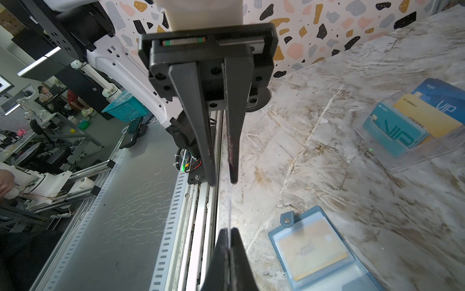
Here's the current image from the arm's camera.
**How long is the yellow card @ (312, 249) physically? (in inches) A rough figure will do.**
3 in

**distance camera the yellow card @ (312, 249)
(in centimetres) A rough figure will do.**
26 cm

